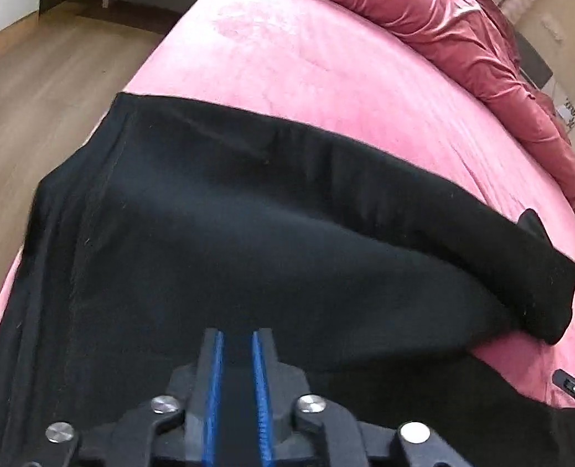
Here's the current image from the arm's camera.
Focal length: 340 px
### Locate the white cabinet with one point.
not in this picture

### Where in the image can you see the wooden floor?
x=34, y=93

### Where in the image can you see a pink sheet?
x=299, y=43

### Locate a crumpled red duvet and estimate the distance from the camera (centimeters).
x=437, y=9, 84.7 cm

